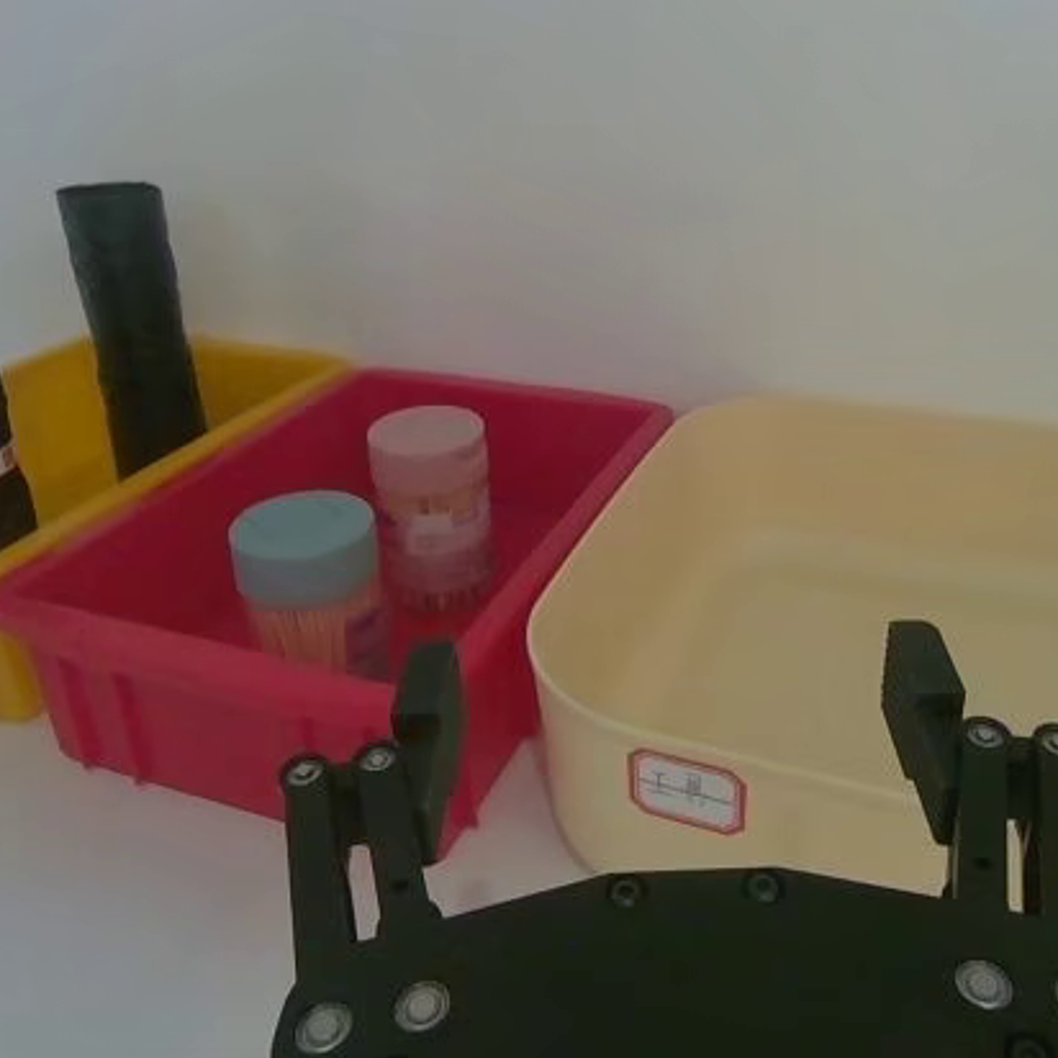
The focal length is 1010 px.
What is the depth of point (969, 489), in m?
0.447
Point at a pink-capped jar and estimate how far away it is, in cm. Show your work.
Location: (424, 448)
Edges: (422, 406), (447, 607)
Apparent size = √((447 − 422)² + (607 − 406)²) = 203 px
True size ≈ 8.7 cm
Distance = focal length × true size ÷ apparent size = 1010 × 8.7 ÷ 203 = 43.3 cm
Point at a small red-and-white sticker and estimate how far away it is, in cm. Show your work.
Location: (681, 792)
Edges: (630, 778), (747, 807)
Apparent size = √((747 − 630)² + (807 − 778)²) = 121 px
True size ≈ 3.1 cm
Distance = focal length × true size ÷ apparent size = 1010 × 3.1 ÷ 121 = 25.9 cm
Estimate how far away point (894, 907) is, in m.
0.110
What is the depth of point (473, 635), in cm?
30.9
